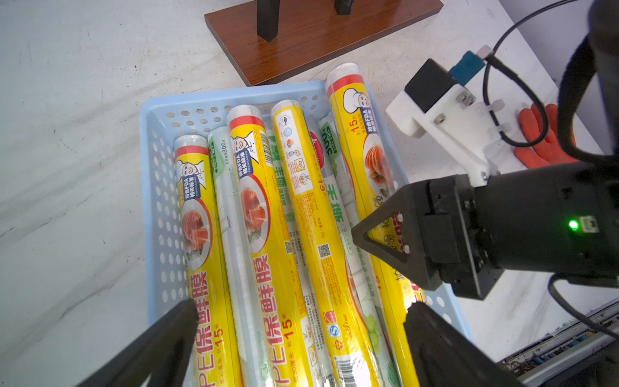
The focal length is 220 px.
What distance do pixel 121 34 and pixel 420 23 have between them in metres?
0.56

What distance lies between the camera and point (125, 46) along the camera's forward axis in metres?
0.33

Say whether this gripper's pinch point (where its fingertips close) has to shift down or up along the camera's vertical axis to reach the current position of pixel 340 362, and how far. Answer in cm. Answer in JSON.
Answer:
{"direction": "down", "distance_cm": 8.2}

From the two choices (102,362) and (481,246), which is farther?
(102,362)

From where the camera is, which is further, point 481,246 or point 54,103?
point 54,103

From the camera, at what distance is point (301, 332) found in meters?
0.18

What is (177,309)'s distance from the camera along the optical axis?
8.4 centimetres

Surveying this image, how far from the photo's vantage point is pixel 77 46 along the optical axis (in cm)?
31.5

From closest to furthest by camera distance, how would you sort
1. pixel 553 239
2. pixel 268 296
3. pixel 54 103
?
pixel 553 239 → pixel 268 296 → pixel 54 103

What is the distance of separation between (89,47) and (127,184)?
0.719 feet

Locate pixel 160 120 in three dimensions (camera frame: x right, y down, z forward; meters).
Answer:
(-0.152, -0.069, 0.227)

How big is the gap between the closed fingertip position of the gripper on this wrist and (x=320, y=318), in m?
0.12

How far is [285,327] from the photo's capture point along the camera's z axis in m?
0.18

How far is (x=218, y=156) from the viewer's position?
25.1 cm

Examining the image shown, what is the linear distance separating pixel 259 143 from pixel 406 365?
0.23 meters

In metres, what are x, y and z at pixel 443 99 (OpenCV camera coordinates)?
(0.101, -0.063, 0.159)

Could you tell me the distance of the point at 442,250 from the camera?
134 millimetres

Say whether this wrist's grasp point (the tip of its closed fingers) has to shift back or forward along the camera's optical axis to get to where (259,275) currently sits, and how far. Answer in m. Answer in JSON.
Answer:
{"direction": "forward", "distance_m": 0.097}

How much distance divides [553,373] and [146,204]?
0.51 metres

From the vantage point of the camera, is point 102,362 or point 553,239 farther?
point 102,362

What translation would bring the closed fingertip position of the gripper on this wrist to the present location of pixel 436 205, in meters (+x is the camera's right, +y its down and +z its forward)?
(0.082, -0.042, 0.040)

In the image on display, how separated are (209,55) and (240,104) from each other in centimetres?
17.3

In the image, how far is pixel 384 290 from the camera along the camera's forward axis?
20.0 centimetres

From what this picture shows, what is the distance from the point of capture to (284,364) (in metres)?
0.17

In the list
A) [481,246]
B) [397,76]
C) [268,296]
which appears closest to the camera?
[481,246]

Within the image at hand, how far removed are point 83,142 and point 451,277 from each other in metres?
0.41

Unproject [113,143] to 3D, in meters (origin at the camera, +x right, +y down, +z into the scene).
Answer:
(-0.247, -0.057, 0.279)
